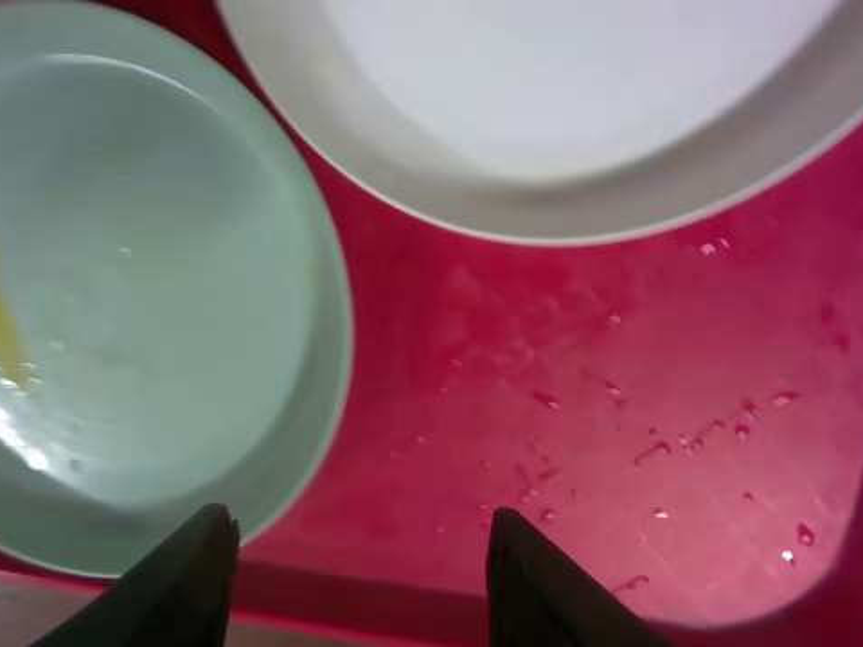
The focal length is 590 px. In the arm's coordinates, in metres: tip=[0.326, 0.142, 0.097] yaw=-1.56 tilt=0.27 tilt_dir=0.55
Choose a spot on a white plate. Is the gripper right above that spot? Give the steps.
White plate: pixel (80, 290)
Going straight down, the gripper lands at: (400, 368)
Error right in the image ≈ -0.114 m
Error up in the image ≈ 0.022 m
Image right, in the arm's axes = (cos(yaw), sin(yaw)) = (cos(-1.56), sin(-1.56)) = (0.011, -1.000)
Image up, in the arm's axes = (-sin(yaw), cos(yaw)) = (1.000, 0.011)
Move = error right * image right + error up * image up = -0.114 * (0.011, -1.000) + 0.022 * (1.000, 0.011) = (0.021, 0.114) m
New position = tip + move = (0.326, 0.142) + (0.021, 0.114) = (0.347, 0.256) m
Length of the move = sqrt(0.021^2 + 0.114^2) = 0.116 m
Lined up (within 0.02 m)? 0.116 >= 0.02, so no
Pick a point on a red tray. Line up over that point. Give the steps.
Red tray: pixel (662, 389)
Going straight down, the gripper lands at: (400, 368)
Error right in the image ≈ 0.081 m
Error up in the image ≈ -0.003 m
Image right, in the arm's axes = (cos(yaw), sin(yaw)) = (cos(-1.56), sin(-1.56)) = (0.011, -1.000)
Image up, in the arm's axes = (-sin(yaw), cos(yaw)) = (1.000, 0.011)
Move = error right * image right + error up * image up = 0.081 * (0.011, -1.000) + (-0.003) * (1.000, 0.011) = (-0.002, -0.081) m
New position = tip + move = (0.326, 0.142) + (-0.002, -0.081) = (0.324, 0.061) m
Length of the move = sqrt((-0.002)^2 + (-0.081)^2) = 0.081 m
Lined up to begin with (within 0.02 m)? 0.081 >= 0.02, so no
